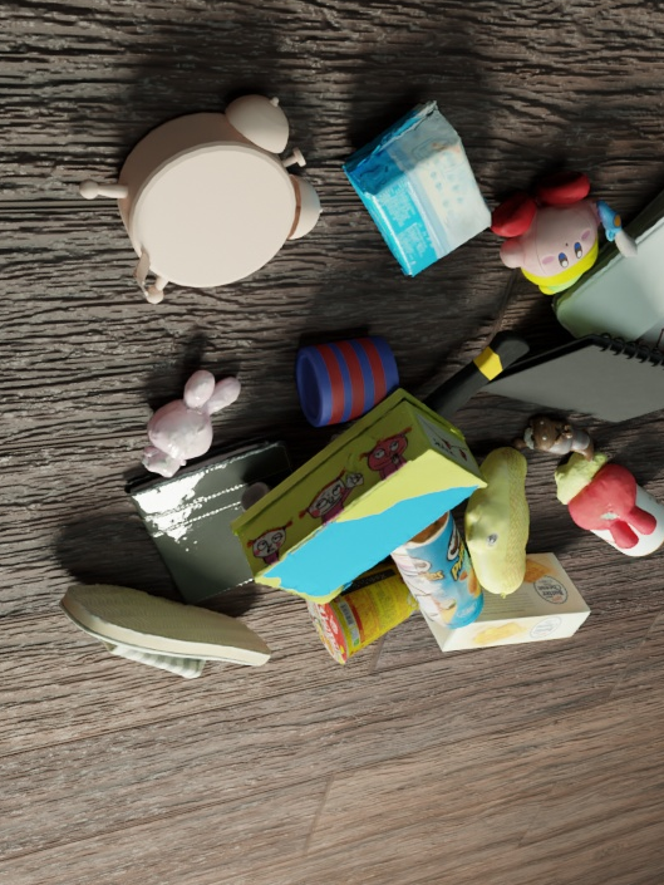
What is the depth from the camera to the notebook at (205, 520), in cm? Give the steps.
Edges: (139, 516), (291, 466)
Actual size across the line of sight ≈ 16.6 cm
Apparent size = √((291 - 139)² + (516 - 466)²) = 160 px
Focal length ≈ 1150 px
Distance from the camera = focal length × actual size / apparent size = 1150 × 16.6 / 160 = 119.3 cm
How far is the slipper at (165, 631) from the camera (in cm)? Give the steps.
Edges: (61, 601), (266, 662)
Actual size across the line of sight ≈ 22.8 cm
Apparent size = √((266 - 61)² + (662 - 601)²) = 214 px
Distance from the camera = focal length × actual size / apparent size = 1150 × 22.8 / 214 = 122.5 cm
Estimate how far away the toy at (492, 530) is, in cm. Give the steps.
Edges: (498, 447), (498, 595)
Actual size across the line of sight ≈ 16.6 cm
Apparent size = 595 - 447 = 148 px
Distance from the camera = focal length × actual size / apparent size = 1150 × 16.6 / 148 = 129.0 cm
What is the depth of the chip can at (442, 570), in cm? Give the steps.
Edges: (420, 532), (466, 625)
Actual size across the line of sight ≈ 11.5 cm
Apparent size = √((466 - 420)² + (625 - 532)²) = 104 px
Distance from the camera = focal length × actual size / apparent size = 1150 × 11.5 / 104 = 127.2 cm
